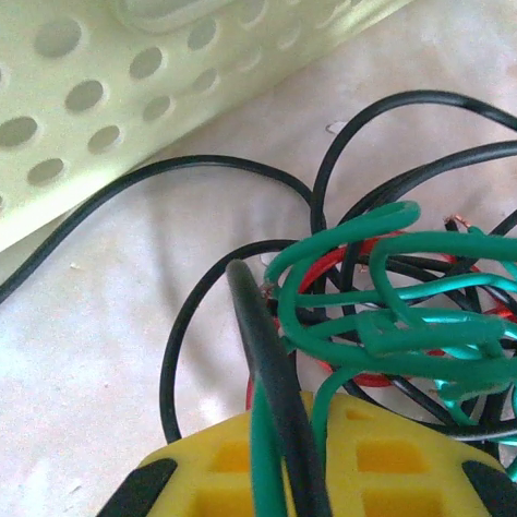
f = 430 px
What is the current distance between the fingertips and the pale yellow perforated basket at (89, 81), in inches?
=> 3.3
